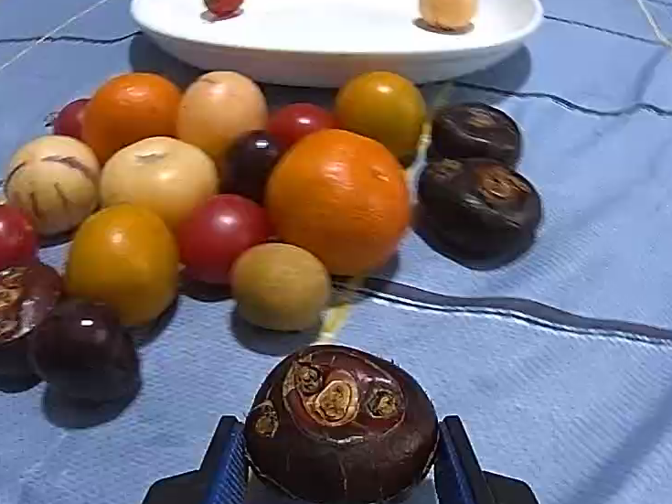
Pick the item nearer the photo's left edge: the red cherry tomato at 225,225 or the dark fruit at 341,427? the red cherry tomato
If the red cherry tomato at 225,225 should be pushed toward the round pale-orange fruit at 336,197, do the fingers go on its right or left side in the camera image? left
